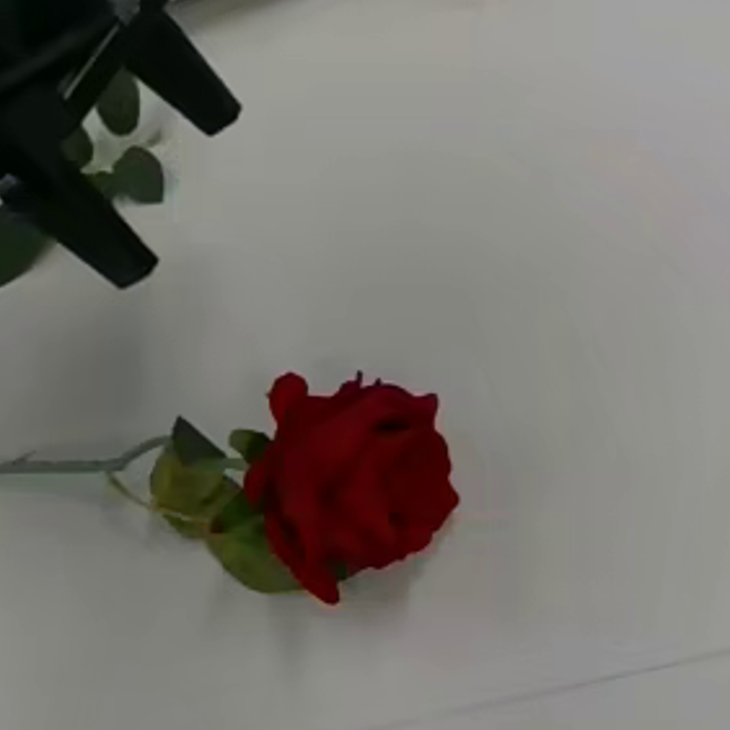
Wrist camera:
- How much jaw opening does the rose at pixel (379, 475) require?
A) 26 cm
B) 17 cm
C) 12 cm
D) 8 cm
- D
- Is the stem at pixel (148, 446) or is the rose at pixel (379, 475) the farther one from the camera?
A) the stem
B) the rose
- A
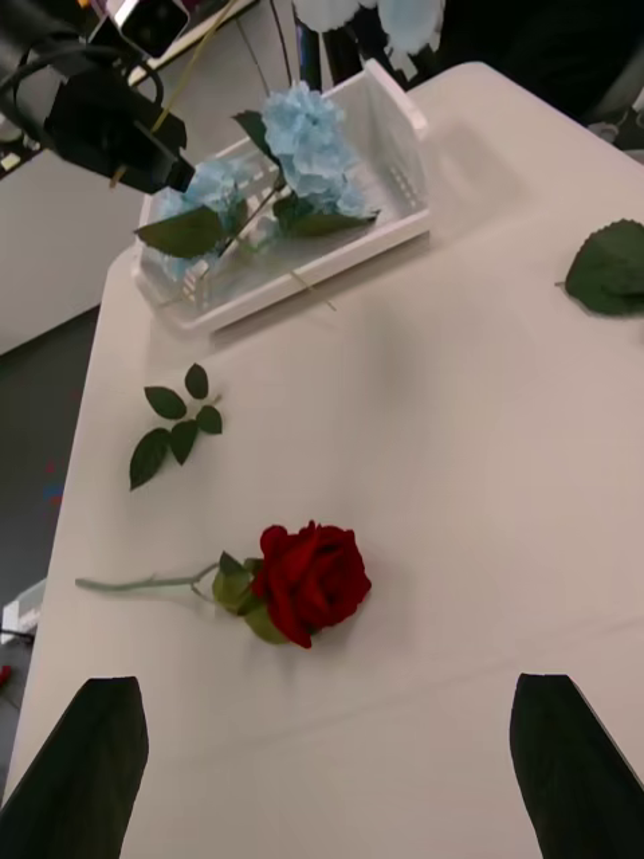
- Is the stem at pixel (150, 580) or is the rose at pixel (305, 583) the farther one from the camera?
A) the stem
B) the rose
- A
